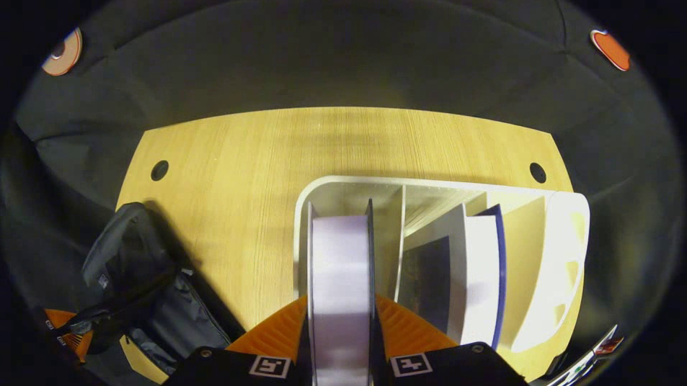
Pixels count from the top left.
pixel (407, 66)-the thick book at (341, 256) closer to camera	the thick book at (341, 256)
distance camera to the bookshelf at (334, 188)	184 millimetres
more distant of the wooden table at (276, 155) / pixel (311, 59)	the wooden table at (276, 155)
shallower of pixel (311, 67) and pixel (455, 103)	pixel (311, 67)
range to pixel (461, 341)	92 millimetres
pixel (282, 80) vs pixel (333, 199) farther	pixel (282, 80)
